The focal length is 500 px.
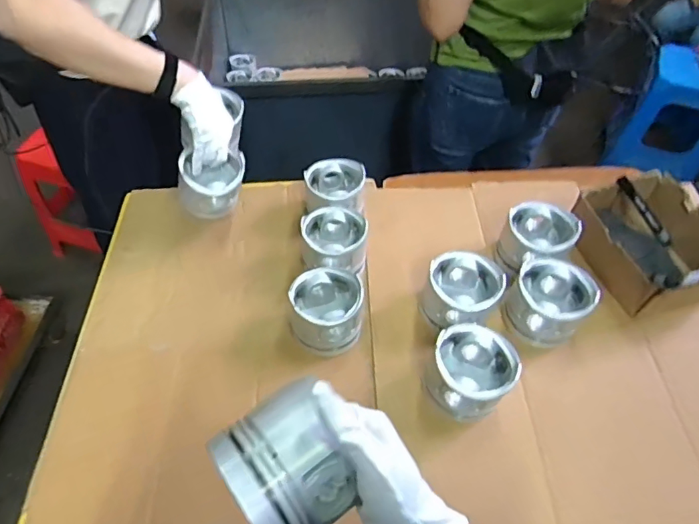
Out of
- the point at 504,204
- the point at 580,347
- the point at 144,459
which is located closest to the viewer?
the point at 144,459

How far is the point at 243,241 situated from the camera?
856 millimetres

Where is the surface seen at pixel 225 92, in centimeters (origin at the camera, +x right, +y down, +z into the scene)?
(-21.5, -29.3, 84.4)

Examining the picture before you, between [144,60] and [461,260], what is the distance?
0.537 m

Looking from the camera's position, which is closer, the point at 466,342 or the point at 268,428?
the point at 268,428

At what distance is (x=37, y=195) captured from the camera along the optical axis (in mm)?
1612

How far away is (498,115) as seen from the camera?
1.081m

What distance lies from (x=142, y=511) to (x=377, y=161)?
41.72 inches

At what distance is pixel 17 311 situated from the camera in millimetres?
1398

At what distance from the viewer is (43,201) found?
1624 millimetres

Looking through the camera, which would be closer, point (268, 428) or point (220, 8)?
point (268, 428)

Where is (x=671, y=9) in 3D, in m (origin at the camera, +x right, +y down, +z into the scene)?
(1.129, -0.889, 1.846)

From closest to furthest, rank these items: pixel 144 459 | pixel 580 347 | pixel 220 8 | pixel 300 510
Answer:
pixel 300 510, pixel 144 459, pixel 580 347, pixel 220 8

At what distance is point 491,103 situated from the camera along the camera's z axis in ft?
3.477

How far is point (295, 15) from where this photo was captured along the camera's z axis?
1859 millimetres

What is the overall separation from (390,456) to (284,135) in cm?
115.8

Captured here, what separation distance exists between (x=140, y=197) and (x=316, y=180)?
0.338 m

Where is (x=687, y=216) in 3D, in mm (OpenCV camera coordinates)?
(517, -71, 809)

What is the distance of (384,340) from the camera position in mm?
734

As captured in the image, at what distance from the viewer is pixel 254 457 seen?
33.7cm

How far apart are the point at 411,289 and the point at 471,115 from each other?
496mm

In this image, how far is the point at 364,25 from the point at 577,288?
150.0cm

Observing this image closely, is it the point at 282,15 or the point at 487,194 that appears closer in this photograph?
the point at 487,194
